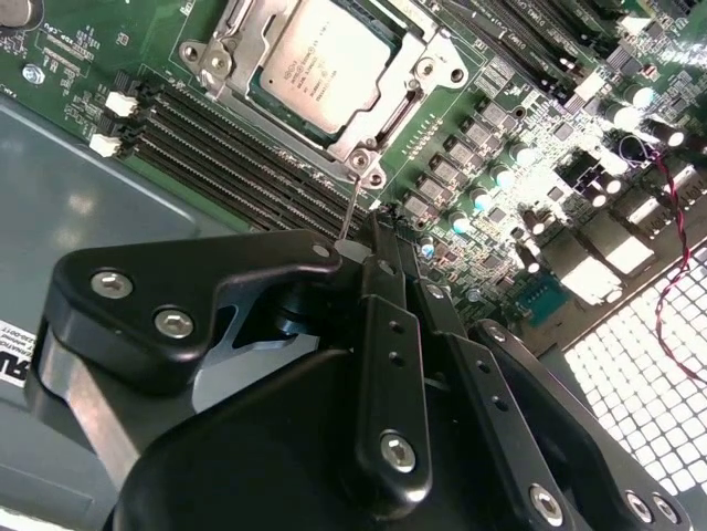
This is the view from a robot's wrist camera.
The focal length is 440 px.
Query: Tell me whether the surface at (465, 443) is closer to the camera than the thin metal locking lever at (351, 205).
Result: yep
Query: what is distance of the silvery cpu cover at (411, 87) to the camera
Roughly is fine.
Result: The camera is 18 cm from the silvery cpu cover at (411, 87).
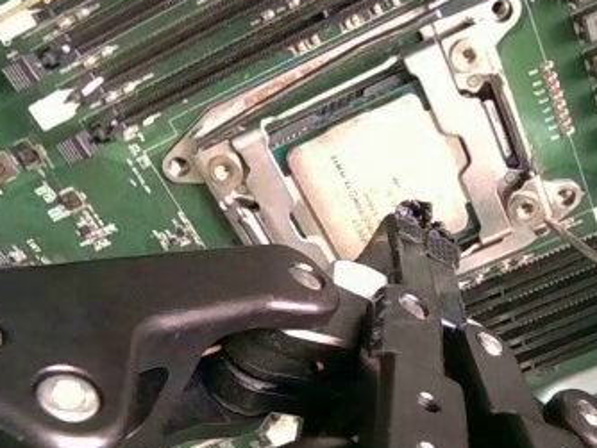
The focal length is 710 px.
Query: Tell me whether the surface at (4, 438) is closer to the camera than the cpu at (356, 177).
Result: yep
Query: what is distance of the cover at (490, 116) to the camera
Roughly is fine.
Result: The camera is 19 cm from the cover at (490, 116).
